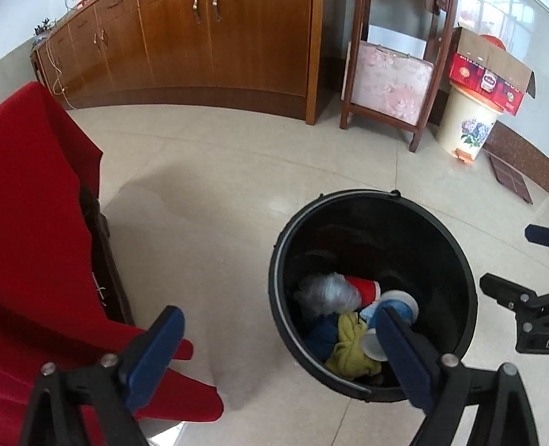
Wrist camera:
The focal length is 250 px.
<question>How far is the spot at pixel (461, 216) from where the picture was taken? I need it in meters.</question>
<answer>Roughly 0.595 m</answer>
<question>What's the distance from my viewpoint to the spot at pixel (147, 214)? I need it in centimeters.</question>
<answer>Roughly 59.8 cm</answer>
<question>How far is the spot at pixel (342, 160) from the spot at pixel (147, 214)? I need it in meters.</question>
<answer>Roughly 0.591 m</answer>
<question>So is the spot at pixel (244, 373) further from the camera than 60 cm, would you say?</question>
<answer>Nope</answer>
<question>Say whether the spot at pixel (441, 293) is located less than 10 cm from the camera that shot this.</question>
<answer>Nope</answer>
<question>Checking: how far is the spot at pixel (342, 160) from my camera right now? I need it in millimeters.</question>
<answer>Roughly 730 mm</answer>
